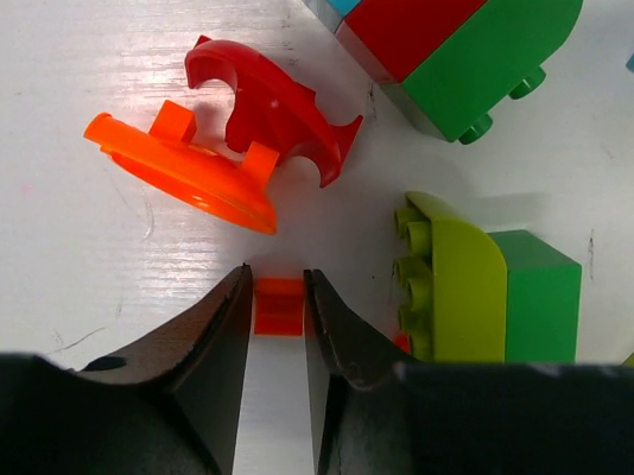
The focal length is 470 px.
Of the tiny orange brick at [279, 305] and the spot at pixel [467, 299], the one nearer the lens is the spot at pixel [467, 299].
The depth of the spot at pixel [251, 285] is 14.9 cm.
The camera sees the spot at pixel [414, 61] at a depth of 10.4 cm.
Of the spot at pixel [426, 163] and the spot at pixel [477, 70], nearest the camera position is the spot at pixel [477, 70].
Going straight from the spot at pixel [251, 285] to the tiny orange brick at [279, 305] covers 1.1 cm.
For the spot at pixel [570, 290] versus the spot at pixel [607, 301], closer to the camera is the spot at pixel [570, 290].
